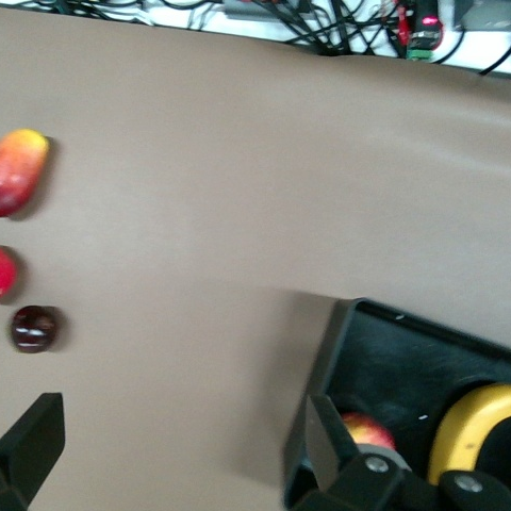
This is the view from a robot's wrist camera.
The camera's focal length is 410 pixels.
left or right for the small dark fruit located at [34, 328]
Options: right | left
left
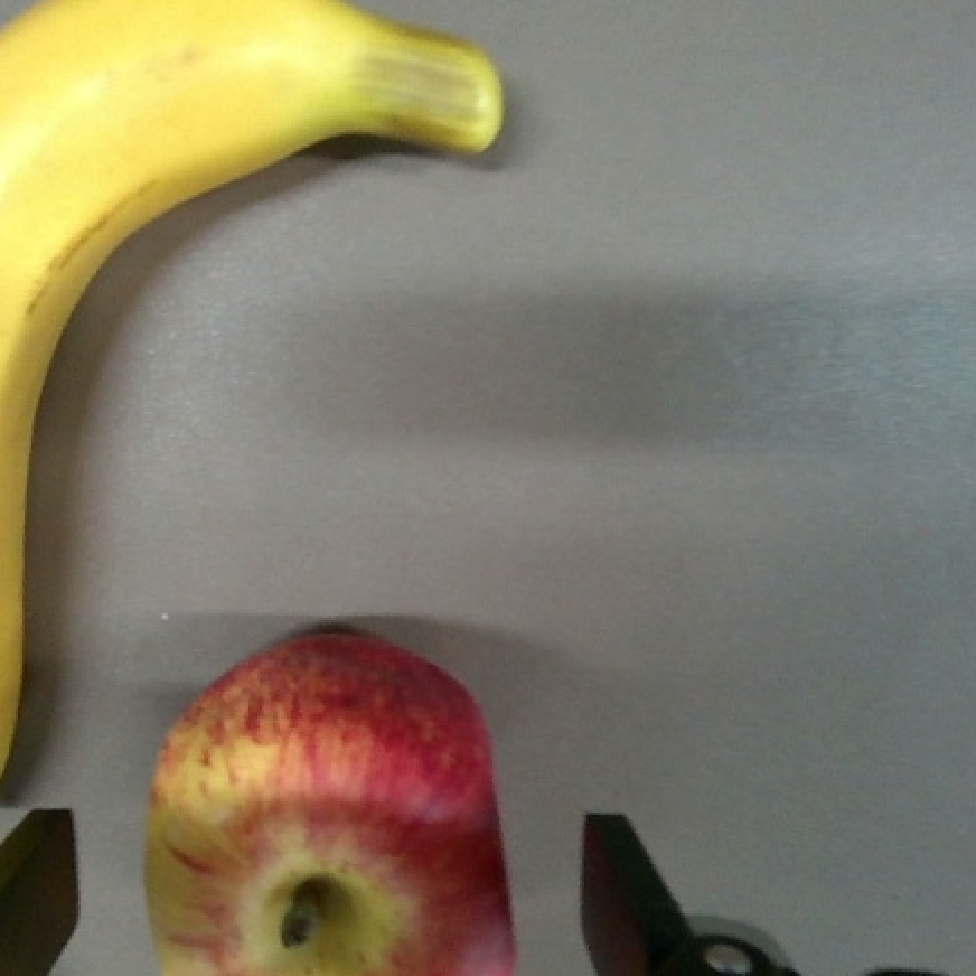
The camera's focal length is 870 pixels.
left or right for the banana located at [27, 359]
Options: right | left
left
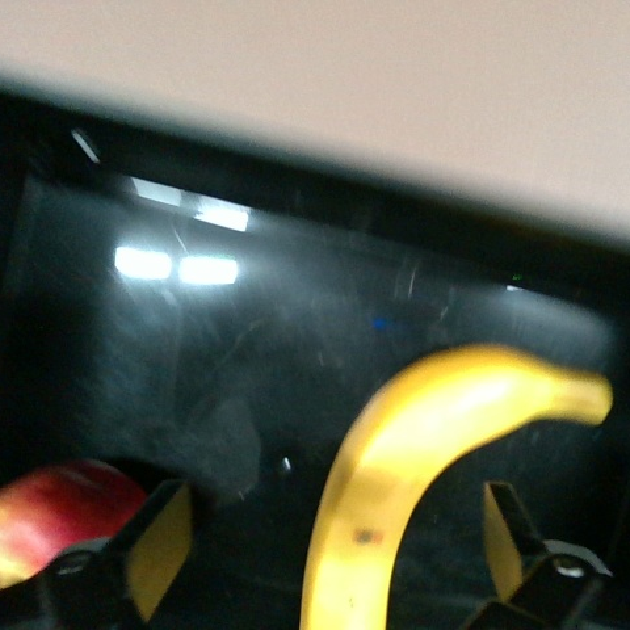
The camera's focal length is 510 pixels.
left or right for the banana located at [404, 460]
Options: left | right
right
